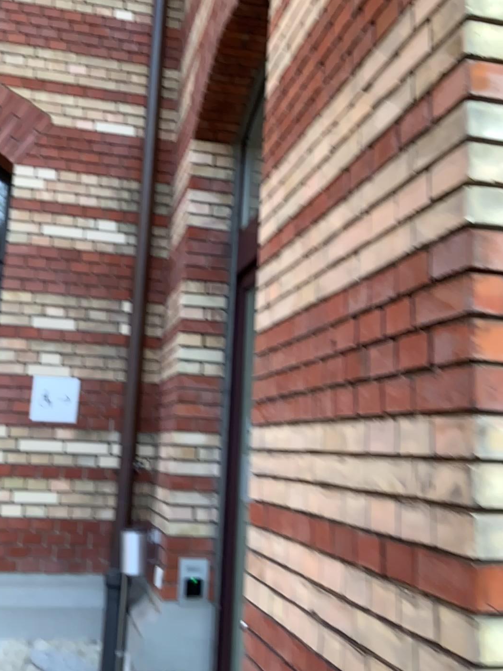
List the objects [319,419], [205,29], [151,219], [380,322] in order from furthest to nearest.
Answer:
[151,219] > [205,29] > [319,419] > [380,322]

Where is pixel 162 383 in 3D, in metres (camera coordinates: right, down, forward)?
(-0.46, 0.25, 3.94)

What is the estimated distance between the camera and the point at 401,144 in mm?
1459

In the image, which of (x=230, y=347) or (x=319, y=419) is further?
(x=230, y=347)

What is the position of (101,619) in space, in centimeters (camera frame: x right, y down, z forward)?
(-80, 150, 411)

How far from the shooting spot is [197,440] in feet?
12.4

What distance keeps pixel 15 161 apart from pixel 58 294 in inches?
33.6

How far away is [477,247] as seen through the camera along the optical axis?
1.20 meters

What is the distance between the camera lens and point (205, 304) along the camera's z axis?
391 centimetres

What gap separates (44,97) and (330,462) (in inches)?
146

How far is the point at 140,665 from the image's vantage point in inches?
157

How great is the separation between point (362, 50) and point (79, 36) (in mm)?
3538

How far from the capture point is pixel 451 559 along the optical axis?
3.90 ft

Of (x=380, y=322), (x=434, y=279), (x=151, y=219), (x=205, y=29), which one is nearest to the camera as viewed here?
(x=434, y=279)

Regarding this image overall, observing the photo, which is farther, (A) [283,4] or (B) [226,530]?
(B) [226,530]

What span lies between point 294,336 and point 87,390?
2.67 m

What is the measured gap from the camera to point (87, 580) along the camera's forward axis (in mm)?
4244

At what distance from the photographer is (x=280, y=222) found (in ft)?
7.29

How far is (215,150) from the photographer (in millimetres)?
4051

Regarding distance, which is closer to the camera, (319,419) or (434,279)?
(434,279)

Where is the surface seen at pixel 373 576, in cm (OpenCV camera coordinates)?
(22, 44, 145)

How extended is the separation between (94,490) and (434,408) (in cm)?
342

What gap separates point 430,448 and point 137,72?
13.5 feet
